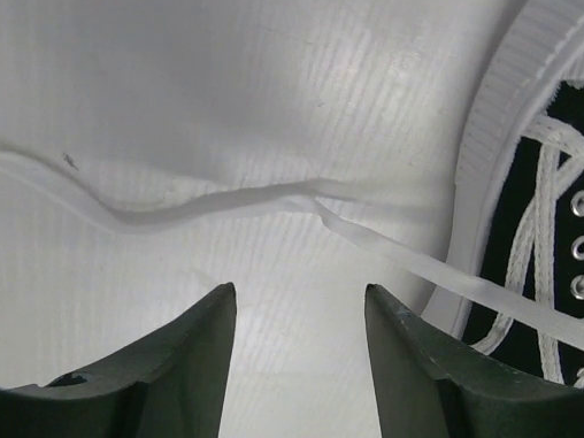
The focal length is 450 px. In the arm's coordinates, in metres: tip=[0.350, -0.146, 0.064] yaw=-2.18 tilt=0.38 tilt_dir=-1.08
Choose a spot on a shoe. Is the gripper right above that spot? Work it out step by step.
Shoe: at (562, 194)
Going straight down, the gripper lands at: (277, 218)
Gap right in the picture: about 0.090 m
Gap up in the picture: about 0.029 m
Picture right, in the arm's axes = (cos(yaw), sin(yaw)) = (cos(-2.18), sin(-2.18)) = (-0.572, -0.820)
Picture up, in the arm's axes = (-sin(yaw), cos(yaw)) = (0.820, -0.572)
Move = gap right * picture right + gap up * picture up = 0.090 * (-0.572, -0.820) + 0.029 * (0.820, -0.572) = (-0.028, -0.090) m
Goal = tip + move = (0.350, -0.146) + (-0.028, -0.090) = (0.322, -0.236) m
Distance to move = sqrt((-0.028)^2 + (-0.090)^2) = 0.094 m
Lined up (within 0.02 m)? 0.094 >= 0.02, so no
